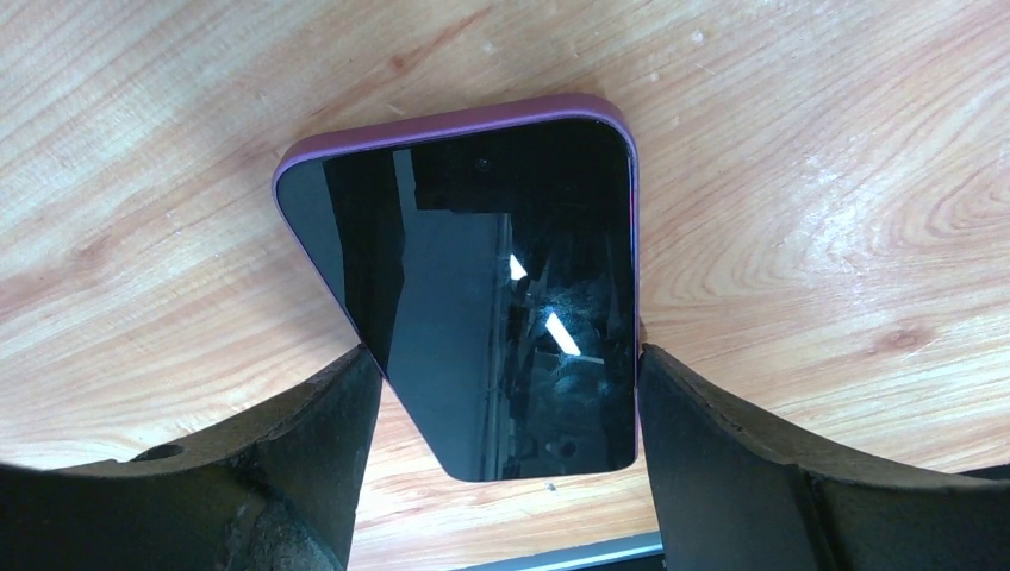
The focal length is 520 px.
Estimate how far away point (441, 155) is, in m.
0.096
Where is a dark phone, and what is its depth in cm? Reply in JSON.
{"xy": [465, 226], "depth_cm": 10.7}
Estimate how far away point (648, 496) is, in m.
0.229
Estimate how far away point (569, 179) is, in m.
0.100
